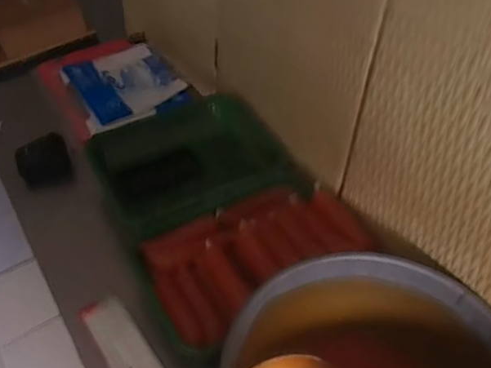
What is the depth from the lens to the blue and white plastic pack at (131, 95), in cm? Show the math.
Edge pixels: (85, 120), (188, 84)
Physical span parallel to the image plane ≈ 26.8 cm
Span in pixels = √((188 - 85)² + (120 - 84)²) = 109 px
Focal length ≈ 510 px
Distance = focal length × physical span / span in pixels = 510 × 26.8 / 109 = 125.4 cm
